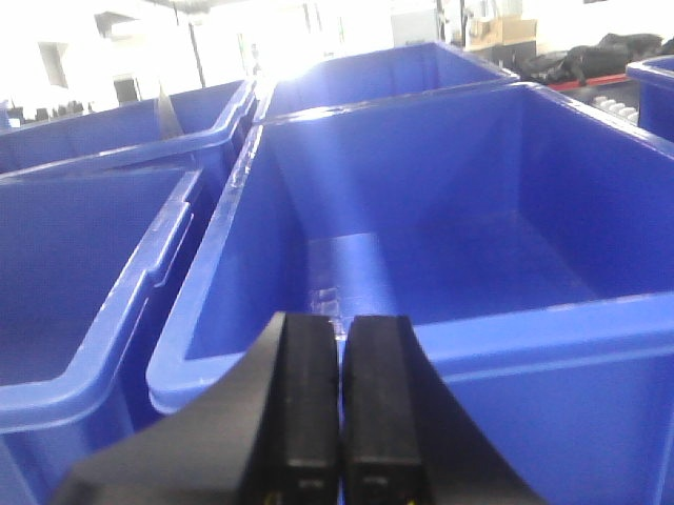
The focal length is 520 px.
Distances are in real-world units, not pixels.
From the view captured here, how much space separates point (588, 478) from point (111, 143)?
0.810 metres

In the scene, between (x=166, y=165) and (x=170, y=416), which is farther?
(x=166, y=165)

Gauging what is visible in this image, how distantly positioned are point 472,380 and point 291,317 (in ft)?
0.452

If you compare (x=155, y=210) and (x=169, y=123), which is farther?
(x=169, y=123)

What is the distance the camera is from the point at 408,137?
25.16 inches

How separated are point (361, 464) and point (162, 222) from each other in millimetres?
364

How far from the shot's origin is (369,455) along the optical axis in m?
0.074

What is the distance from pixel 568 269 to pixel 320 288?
262 mm

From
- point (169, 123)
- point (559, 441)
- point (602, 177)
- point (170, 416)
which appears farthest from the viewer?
point (169, 123)

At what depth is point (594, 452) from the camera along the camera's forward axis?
250 mm

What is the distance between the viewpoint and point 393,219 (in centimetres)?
67.7

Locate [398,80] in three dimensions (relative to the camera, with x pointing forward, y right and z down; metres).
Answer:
(1.045, 0.151, -0.300)

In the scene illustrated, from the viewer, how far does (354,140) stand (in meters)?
0.640

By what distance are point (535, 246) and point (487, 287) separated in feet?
0.320

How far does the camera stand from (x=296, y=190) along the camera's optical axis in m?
0.661

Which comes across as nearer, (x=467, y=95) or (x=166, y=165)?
(x=166, y=165)

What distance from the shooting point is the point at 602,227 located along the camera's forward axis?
47.4cm

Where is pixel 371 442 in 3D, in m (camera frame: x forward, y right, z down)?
(0.077, 0.007, 0.032)

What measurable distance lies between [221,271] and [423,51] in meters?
0.833

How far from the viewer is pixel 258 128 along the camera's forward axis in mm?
625

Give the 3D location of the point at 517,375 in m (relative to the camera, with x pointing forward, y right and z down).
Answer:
(0.228, 0.085, 0.064)

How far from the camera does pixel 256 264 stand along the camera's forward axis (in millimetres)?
429

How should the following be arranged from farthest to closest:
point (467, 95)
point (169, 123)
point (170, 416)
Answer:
point (169, 123), point (467, 95), point (170, 416)
